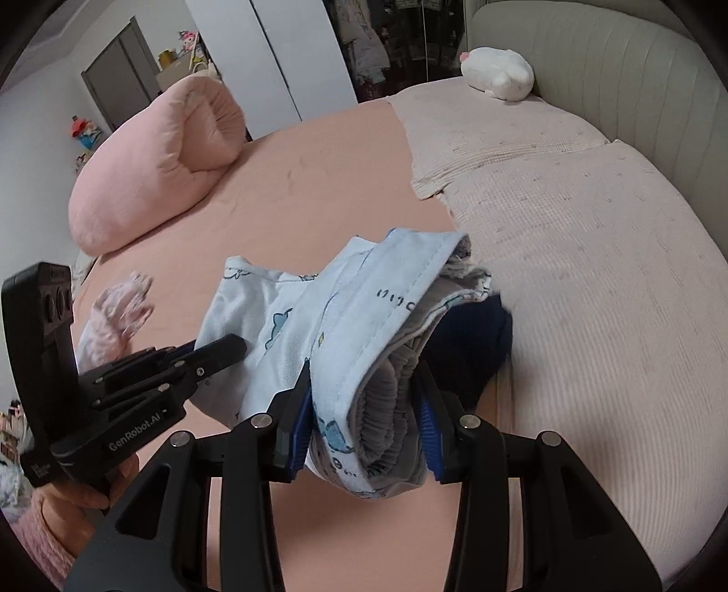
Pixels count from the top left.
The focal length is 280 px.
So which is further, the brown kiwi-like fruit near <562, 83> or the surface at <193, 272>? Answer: I can't answer that: there isn't a brown kiwi-like fruit in the photo.
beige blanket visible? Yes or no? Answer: Yes
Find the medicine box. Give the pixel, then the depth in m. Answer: I can't find the medicine box in this picture.
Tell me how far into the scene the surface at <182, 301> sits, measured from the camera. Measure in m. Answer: ~0.483 m
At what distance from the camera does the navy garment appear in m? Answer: ~0.249 m
